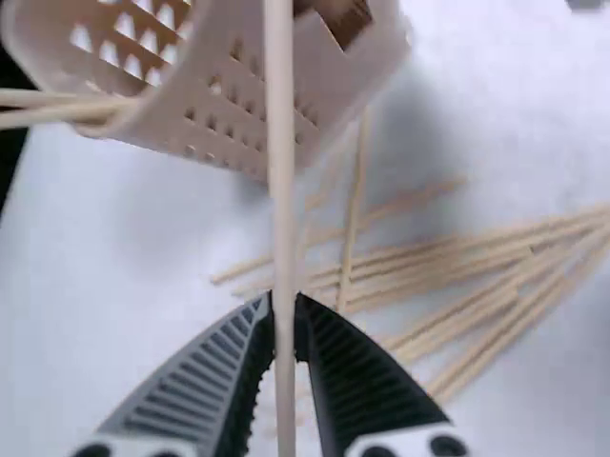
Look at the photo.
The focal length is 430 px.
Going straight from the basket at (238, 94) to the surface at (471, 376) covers 20.2 cm.
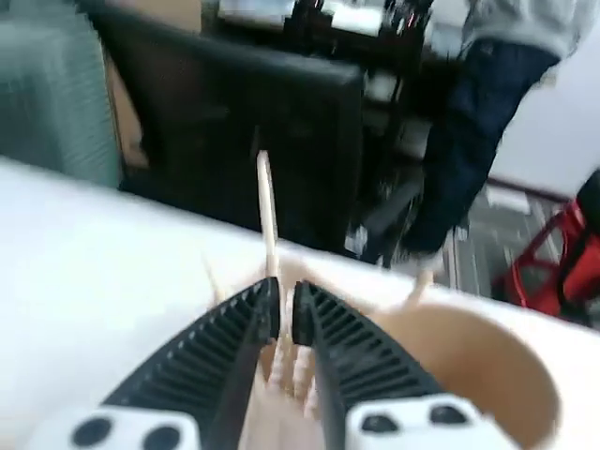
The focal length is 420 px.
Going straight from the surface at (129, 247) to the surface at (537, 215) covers 204.6 cm.
